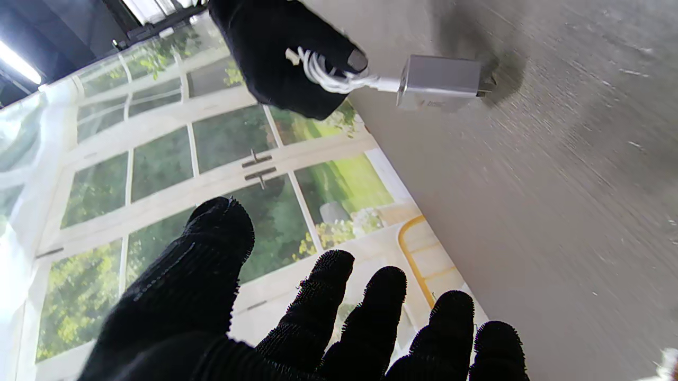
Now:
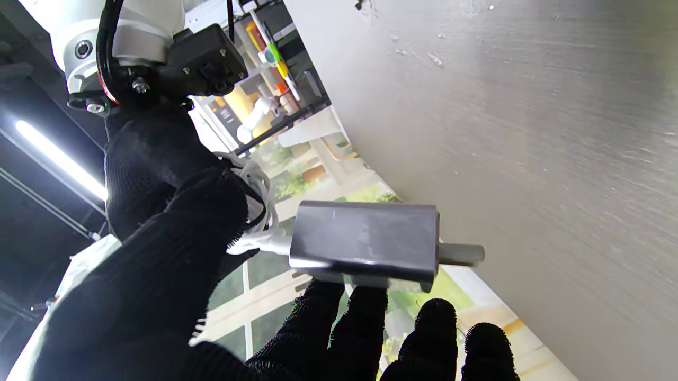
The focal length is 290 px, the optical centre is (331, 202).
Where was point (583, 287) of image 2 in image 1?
[461, 189]
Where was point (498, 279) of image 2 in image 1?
[413, 182]
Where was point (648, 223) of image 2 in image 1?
[499, 148]
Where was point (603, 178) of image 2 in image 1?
[484, 113]
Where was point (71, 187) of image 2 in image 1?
out of view
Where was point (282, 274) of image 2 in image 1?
[231, 162]
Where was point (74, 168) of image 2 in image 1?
out of view
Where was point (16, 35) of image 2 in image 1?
out of view
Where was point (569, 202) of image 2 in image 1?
[464, 127]
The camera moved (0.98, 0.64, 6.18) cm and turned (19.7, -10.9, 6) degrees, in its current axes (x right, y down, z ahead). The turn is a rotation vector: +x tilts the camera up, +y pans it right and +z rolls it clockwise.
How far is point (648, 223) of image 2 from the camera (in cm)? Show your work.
In image 1: (499, 148)
Lens distortion: too large to triangulate
Estimated depth ~ 16.1 cm
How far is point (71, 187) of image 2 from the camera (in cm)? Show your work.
In image 1: out of view, so can't triangulate
Estimated depth ~ 307.6 cm
